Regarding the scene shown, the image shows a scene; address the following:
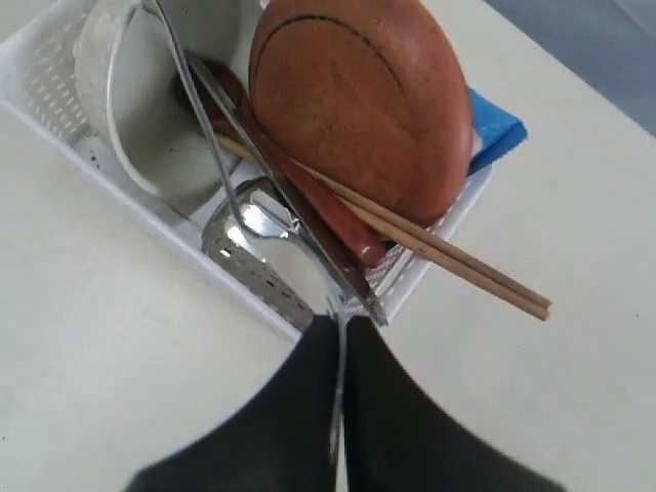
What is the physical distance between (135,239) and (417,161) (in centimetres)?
17.4

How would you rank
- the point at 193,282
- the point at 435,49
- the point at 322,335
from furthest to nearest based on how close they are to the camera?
the point at 193,282 > the point at 435,49 > the point at 322,335

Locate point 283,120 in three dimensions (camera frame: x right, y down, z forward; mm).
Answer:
(-23, -56, 267)

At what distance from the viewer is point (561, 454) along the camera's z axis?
324 mm

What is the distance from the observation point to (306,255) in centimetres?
26.3

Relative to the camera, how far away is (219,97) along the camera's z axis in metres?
0.29

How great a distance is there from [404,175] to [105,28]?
0.476ft

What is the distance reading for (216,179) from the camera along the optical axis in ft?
1.04

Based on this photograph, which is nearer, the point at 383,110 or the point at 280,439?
the point at 280,439

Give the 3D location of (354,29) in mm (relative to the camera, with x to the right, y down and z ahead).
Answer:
(11, -80, 206)

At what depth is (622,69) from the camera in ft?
1.45

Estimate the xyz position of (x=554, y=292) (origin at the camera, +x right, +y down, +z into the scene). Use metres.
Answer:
(0.157, 0.046, 0.352)

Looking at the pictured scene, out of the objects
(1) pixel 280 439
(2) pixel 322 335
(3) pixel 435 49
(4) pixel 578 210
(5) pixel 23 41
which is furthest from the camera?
(4) pixel 578 210

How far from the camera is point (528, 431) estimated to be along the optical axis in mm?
323

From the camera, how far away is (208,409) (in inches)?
11.27

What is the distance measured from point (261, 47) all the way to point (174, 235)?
10.3cm

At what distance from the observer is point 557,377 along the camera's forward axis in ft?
1.10

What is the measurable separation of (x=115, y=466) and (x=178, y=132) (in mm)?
194

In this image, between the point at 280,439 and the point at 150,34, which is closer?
the point at 280,439

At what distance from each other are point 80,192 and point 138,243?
4.6cm

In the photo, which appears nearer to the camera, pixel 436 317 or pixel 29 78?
pixel 29 78

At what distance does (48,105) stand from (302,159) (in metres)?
0.14

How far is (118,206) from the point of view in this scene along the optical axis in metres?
0.30
